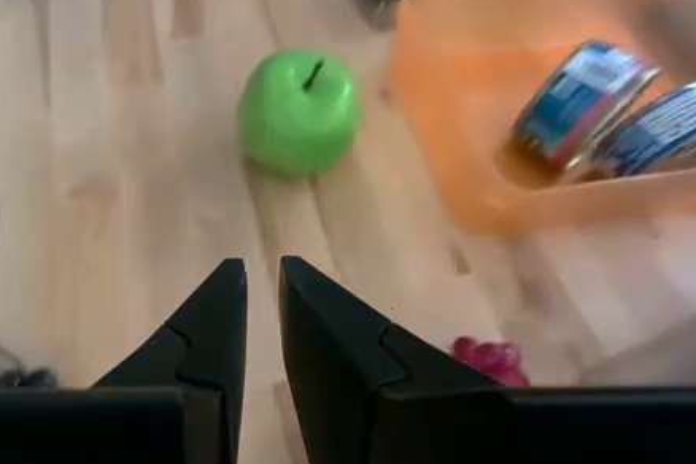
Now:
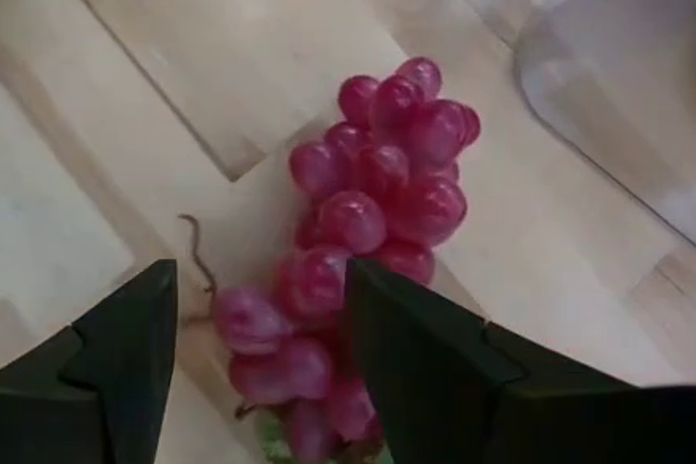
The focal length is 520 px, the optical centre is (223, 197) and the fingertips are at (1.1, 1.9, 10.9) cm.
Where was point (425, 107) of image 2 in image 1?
[503, 366]
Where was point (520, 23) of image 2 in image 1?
[589, 362]
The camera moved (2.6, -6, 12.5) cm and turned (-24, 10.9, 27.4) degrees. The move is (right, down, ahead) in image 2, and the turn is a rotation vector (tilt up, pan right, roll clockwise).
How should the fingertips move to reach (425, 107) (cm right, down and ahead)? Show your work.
Match in image 1: (503, 366)
Lens distortion: small
With the camera's turn undone = (503, 366) rotated by (24, -10.9, -27.4) degrees = (381, 32)
Parallax in y = 32 - 107 = -75 px
Pixels from centre = 32 - 197 = -165 px
Depth = (focal length × move down - pixels from centre × move ahead) / parallax = (520 × (-6) - (-165) × 12.5) / (-75) = (-3120 - (-2062.5)) / (-75) = -1057.5 / (-75) = 14.1 cm
Right of the camera = (x - centre x) × depth / focal length = (425 - 223) × 14.1 / 520 = 5.5 cm
Down from the camera = (y - centre y) × depth / focal length = (107 - 197) × 14.1 / 520 = -2.4 cm
From the fingertips = (right, down, depth) - fingertips = (5.5, -2.4, 14.1) - (1.1, 1.9, 10.9) = (4.4, -4.3, 3.2) cm
Between the fingers? no
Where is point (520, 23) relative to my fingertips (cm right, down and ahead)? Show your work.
Match in image 1: (589, 362)
Lens distortion: small
With the camera's turn undone = (589, 362) rotated by (24, -10.9, -27.4) degrees = (447, -7)
Parallax in x = 447 - 520 = -73 px
Pixels from centre = 447 - 223 = 224 px
Depth = (focal length × move right - pixels from centre × move ahead) / parallax = (520 × 2.6 - 224 × 12.5) / (-73) = (1352 - 2800) / (-73) = -1448 / (-73) = 19.8 cm
Right of the camera ≈ 11.4 cm
Down from the camera ≈ -6.8 cm
From the fingertips = (right, down, depth) - fingertips = (11.4, -6.8, 19.8) - (1.1, 1.9, 10.9) = (10.3, -8.7, 8.9) cm
Between the fingers? no
